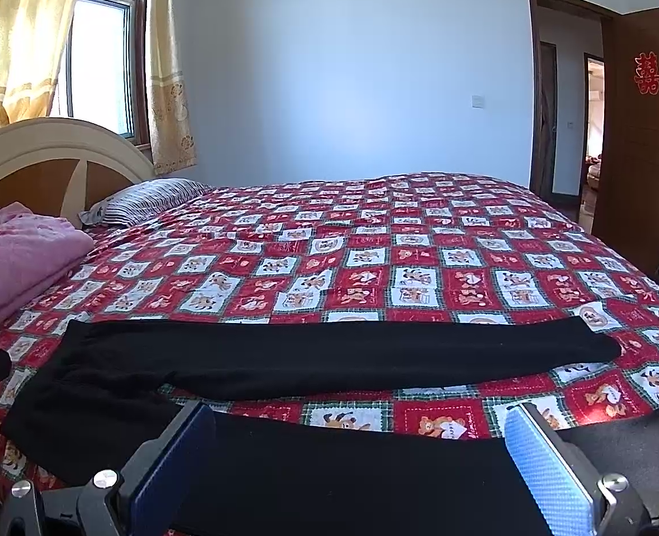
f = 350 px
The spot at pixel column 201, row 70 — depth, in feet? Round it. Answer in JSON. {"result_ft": 7}
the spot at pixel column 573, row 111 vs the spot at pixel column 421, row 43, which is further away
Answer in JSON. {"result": "spot at pixel column 573, row 111"}
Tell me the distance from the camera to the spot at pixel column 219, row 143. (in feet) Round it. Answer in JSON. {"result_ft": 8}
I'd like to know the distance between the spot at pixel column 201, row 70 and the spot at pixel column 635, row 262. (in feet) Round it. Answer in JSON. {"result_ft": 11}
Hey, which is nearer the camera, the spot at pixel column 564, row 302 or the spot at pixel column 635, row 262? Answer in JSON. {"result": "spot at pixel column 564, row 302"}
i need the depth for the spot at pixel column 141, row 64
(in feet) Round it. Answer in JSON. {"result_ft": 5}
